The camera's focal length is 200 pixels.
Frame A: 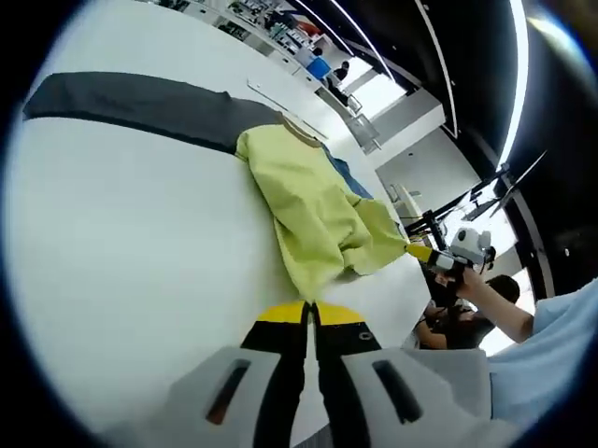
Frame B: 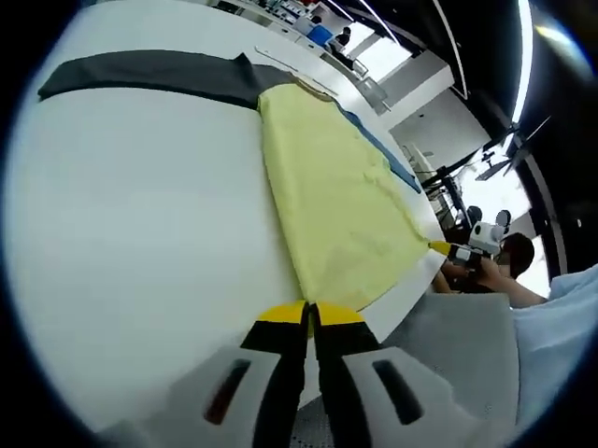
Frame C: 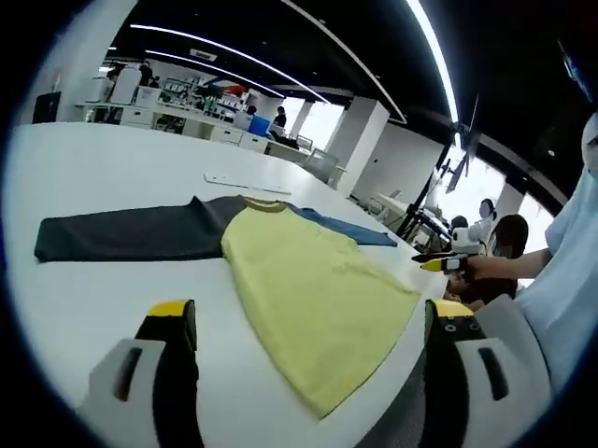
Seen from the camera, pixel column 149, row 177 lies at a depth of 0.326 meters.
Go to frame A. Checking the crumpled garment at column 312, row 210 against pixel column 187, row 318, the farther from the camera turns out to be the crumpled garment at column 312, row 210.
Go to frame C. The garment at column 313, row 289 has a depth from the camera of 0.276 meters.
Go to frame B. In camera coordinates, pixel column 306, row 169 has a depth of 0.200 meters.
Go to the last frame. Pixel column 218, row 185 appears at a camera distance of 0.466 meters.
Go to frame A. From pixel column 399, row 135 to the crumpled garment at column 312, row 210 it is 4.424 meters.
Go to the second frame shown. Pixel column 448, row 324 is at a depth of 0.201 meters.
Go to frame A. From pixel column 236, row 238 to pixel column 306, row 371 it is 0.131 meters.
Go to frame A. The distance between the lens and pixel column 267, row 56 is 1.577 meters.
